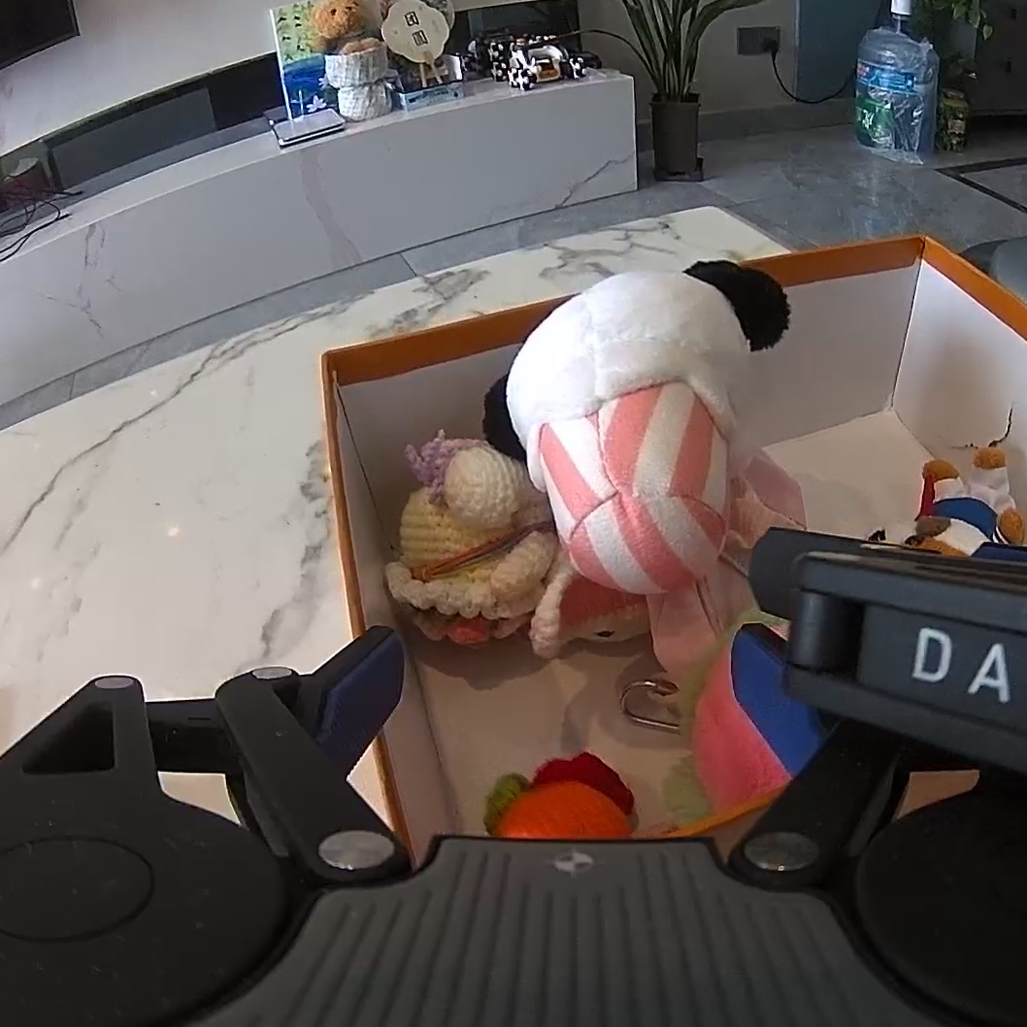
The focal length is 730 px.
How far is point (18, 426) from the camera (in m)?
0.454
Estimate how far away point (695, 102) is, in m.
1.628
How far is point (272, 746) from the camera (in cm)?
7.9
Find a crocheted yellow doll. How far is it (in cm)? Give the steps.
Location: (479, 539)
Edges: (457, 642), (491, 448)
Size in the image = sqrt((491 - 457)^2 + (642 - 448)^2) = 197 px
Real size ≈ 7.1 cm
Depth = focal length * real size / size in the image = 730 * 7.1 / 197 = 26.3 cm
